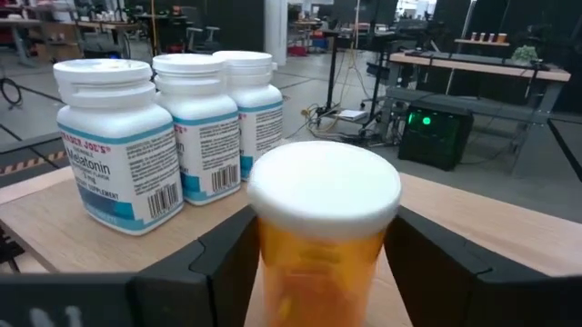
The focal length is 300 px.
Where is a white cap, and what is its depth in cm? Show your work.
Position in the image: (324, 190)
Edges: (250, 178), (398, 201)
Apparent size = √((398 - 250)² + (201 - 178)²) = 150 px
Physical size ≈ 4.6 cm
Depth = focal length × physical size / apparent size = 300 × 4.6 / 150 = 9.2 cm
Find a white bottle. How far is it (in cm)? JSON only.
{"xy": [115, 126], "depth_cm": 13.7}
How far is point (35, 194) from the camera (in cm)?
18.7
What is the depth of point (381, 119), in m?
2.937
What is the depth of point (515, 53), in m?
2.343
